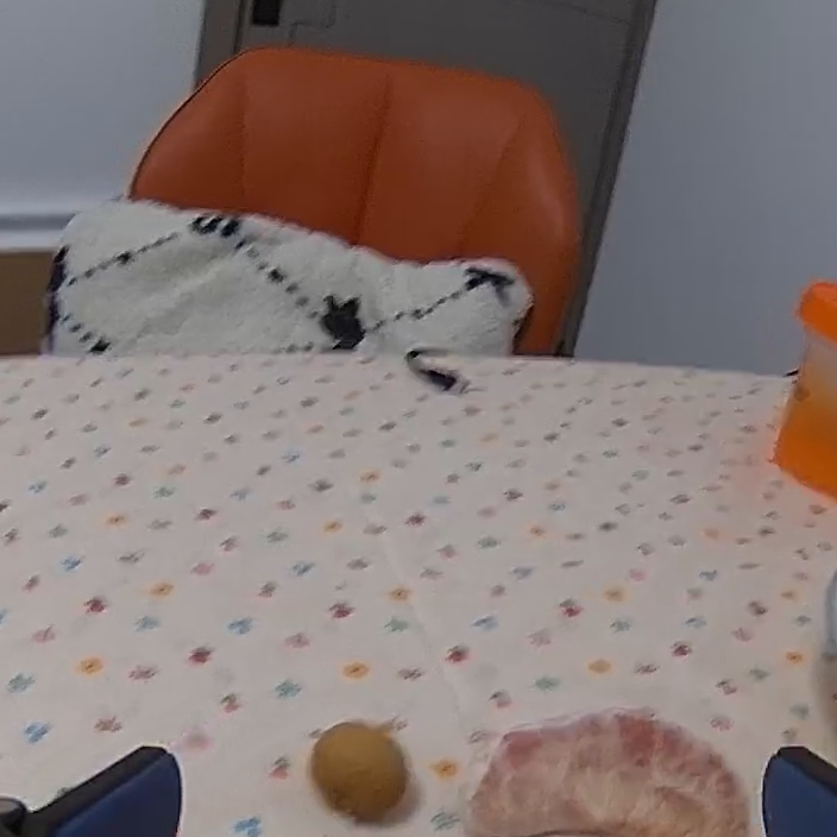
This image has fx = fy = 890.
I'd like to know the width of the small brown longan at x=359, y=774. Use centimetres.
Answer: 2.6
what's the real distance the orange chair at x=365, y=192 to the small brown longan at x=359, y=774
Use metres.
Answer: 0.799
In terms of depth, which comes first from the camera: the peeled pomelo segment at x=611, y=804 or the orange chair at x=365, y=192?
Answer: peeled pomelo segment
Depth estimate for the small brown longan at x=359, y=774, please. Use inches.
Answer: 8.8
